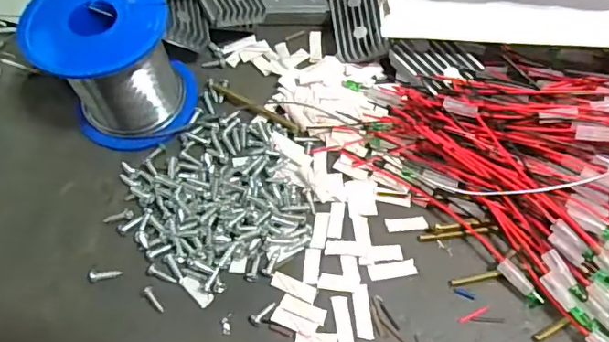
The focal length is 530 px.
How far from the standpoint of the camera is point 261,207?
26.5cm

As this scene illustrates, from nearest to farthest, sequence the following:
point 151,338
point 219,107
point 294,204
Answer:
point 151,338 < point 294,204 < point 219,107

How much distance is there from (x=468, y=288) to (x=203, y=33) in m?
0.20

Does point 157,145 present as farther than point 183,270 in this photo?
Yes

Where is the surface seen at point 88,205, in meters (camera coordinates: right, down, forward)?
(-0.109, 0.018, 0.278)

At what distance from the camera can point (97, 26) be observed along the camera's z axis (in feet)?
0.86

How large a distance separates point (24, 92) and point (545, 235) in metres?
0.29

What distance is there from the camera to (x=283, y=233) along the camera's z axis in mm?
261

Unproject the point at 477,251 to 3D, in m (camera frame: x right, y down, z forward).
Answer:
(0.086, 0.040, 0.256)

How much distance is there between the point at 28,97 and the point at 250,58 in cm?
12.6

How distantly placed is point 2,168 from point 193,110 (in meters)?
0.10

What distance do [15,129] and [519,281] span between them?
0.909 feet

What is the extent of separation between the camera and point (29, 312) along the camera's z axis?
0.814ft

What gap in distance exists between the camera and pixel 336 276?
0.25m

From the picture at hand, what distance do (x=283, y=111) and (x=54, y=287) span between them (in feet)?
0.47

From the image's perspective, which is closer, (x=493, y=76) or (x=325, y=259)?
(x=325, y=259)

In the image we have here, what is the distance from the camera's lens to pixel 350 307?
0.797 ft

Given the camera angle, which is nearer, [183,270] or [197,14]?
[183,270]

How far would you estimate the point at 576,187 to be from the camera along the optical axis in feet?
0.84

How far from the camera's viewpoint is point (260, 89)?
30.6 centimetres

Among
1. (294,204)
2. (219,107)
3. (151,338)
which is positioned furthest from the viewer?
(219,107)

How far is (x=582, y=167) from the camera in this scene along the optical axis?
26.0 cm

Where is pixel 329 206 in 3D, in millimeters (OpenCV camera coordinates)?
(13, 18, 272)
